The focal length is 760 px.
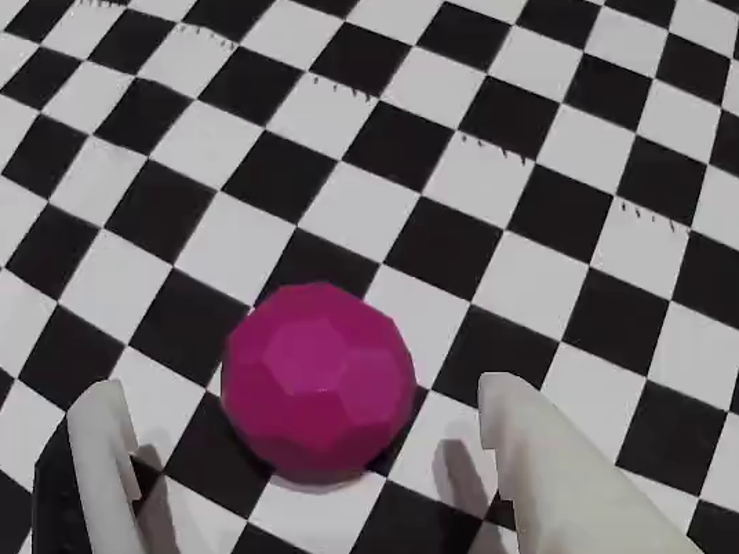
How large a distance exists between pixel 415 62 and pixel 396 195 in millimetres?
39

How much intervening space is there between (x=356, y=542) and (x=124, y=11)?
152 millimetres

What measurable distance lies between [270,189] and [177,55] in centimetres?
5.0

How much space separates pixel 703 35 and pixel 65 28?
7.19 inches

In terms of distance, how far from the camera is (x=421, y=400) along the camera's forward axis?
14.6 centimetres

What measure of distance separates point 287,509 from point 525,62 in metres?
0.121

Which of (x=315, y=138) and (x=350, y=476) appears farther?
(x=315, y=138)

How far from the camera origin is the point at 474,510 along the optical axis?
13.6 cm

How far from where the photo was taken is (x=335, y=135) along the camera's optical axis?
6.75 inches

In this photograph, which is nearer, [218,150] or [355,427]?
[355,427]

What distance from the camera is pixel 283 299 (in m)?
0.125

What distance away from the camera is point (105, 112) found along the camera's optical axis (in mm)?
176

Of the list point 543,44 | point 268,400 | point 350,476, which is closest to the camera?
point 268,400

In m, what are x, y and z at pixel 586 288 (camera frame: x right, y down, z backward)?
(0.046, 0.003, -0.155)

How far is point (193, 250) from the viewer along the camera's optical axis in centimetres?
15.9

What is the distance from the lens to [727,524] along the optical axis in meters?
0.132

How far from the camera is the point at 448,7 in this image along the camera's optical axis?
0.190m

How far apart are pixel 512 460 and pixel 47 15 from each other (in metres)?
0.181

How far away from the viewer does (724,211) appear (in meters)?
0.162

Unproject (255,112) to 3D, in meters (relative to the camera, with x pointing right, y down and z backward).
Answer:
(-0.027, -0.039, -0.174)

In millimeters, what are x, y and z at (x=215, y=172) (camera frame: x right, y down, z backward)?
(-35, -23, -167)

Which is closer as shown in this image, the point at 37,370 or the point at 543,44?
the point at 37,370

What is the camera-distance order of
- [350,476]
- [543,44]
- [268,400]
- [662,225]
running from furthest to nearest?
[543,44] > [662,225] > [350,476] > [268,400]
